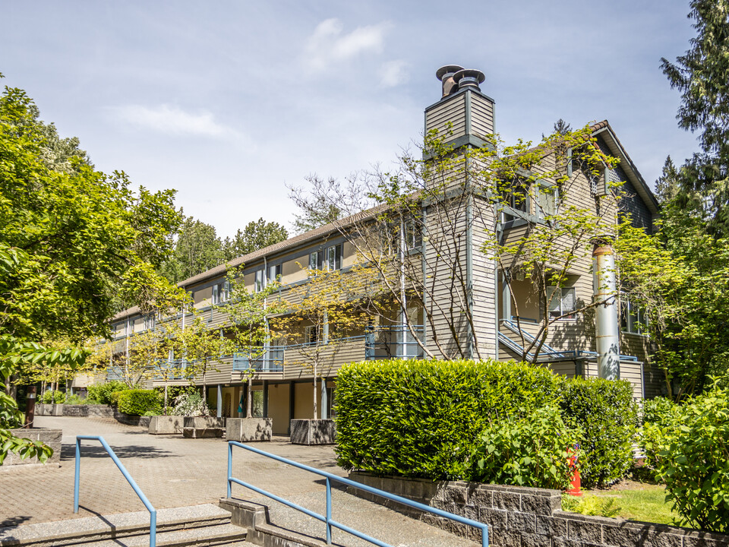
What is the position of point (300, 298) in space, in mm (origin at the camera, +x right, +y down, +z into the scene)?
(-2895, 1112, 27147)

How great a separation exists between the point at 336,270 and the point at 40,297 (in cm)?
1263

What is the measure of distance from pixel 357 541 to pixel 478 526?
2856 millimetres

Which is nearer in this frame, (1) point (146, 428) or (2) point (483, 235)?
(2) point (483, 235)

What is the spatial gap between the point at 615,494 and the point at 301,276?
65.1ft

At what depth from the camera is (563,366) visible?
60.6 ft

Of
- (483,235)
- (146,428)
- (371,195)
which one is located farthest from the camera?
(146,428)

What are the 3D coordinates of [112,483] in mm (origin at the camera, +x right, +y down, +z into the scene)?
(-4752, 3951, 11260)

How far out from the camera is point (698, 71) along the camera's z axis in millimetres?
24449

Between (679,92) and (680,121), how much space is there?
1.36 metres

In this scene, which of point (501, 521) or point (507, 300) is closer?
point (501, 521)

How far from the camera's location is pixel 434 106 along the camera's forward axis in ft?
60.1

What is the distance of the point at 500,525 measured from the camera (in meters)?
8.07

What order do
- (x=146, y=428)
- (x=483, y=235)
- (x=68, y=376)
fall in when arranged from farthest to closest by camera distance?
(x=68, y=376), (x=146, y=428), (x=483, y=235)

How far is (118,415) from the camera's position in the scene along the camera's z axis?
36.5 m

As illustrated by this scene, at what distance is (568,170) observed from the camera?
2185cm

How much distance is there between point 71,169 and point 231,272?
35.4ft

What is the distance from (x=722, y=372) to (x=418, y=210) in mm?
10864

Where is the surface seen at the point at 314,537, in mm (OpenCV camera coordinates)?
(-654, 3410, 7789)

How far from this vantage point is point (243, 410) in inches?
1327

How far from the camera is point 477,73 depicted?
17888 millimetres

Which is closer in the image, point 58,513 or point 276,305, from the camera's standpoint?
point 58,513

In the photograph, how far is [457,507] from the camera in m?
8.74
